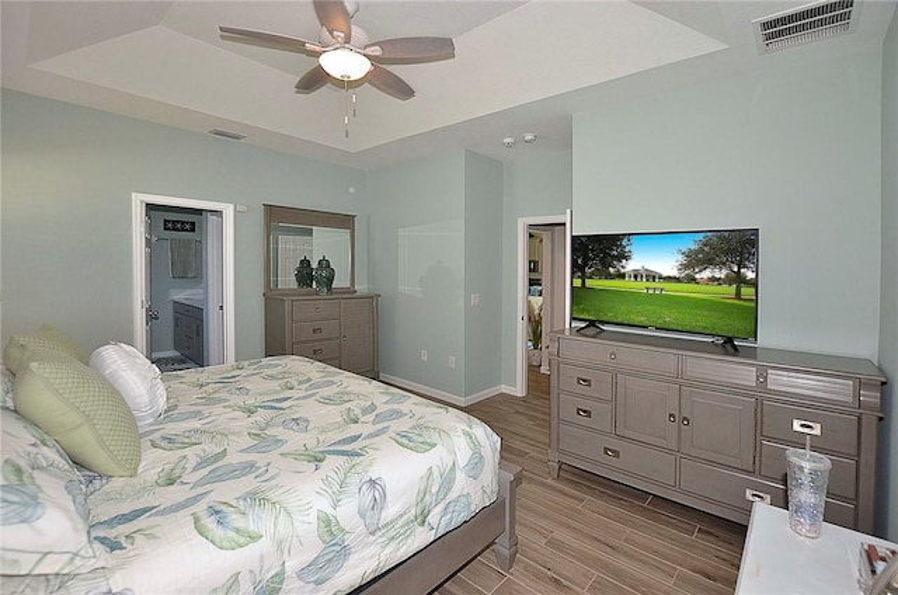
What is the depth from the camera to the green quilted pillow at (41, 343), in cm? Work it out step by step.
Edges: (3, 361), (81, 349)
Physical size across the view ≈ 35.5 cm
Size in pixels = √((81 - 3)² + (361 - 349)²) = 79 px
Focal length ≈ 420 px
Depth = focal length × physical size / size in pixels = 420 × 35.5 / 79 = 188.7 cm
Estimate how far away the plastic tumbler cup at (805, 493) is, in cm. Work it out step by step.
Edges: (809, 450), (797, 534)
Physical size across the view ≈ 26.5 cm
Size in pixels = √((809 - 797)² + (534 - 450)²) = 85 px
Depth = focal length × physical size / size in pixels = 420 × 26.5 / 85 = 130.9 cm
